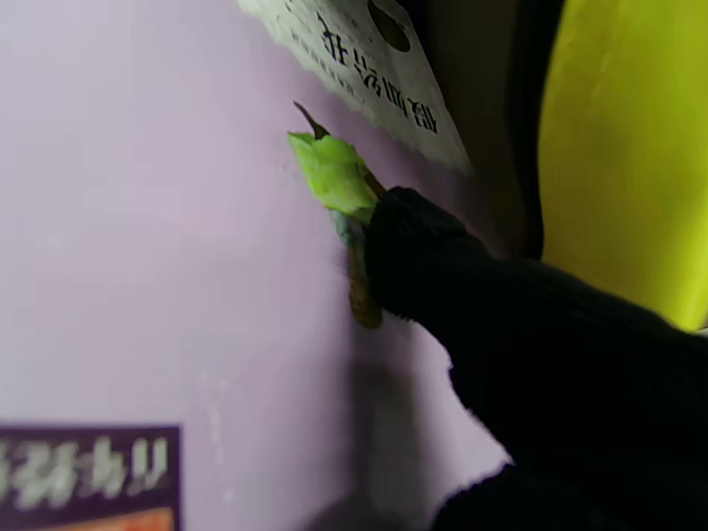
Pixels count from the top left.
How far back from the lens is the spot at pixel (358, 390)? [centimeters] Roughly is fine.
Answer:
approx. 10 cm
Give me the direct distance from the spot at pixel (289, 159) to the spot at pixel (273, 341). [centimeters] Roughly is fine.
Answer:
approx. 5 cm
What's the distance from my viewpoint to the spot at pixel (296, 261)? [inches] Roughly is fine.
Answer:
approx. 4 in
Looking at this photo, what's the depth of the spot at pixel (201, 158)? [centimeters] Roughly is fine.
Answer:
approx. 9 cm
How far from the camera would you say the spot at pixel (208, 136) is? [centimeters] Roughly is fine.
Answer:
approx. 9 cm
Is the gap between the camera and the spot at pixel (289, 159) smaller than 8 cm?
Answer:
nope
